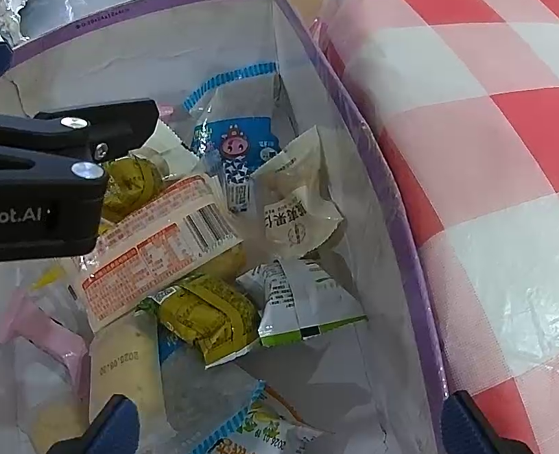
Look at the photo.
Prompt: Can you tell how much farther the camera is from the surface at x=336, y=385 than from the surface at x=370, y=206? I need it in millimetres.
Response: 34

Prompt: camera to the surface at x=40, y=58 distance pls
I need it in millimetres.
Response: 263

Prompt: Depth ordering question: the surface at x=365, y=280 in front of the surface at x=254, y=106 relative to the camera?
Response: Yes

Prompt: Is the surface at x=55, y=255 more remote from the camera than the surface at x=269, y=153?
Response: No

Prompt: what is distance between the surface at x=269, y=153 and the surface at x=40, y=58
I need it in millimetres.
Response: 191

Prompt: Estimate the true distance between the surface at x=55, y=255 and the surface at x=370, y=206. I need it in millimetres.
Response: 135

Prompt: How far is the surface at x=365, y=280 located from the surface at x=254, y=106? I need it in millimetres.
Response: 164

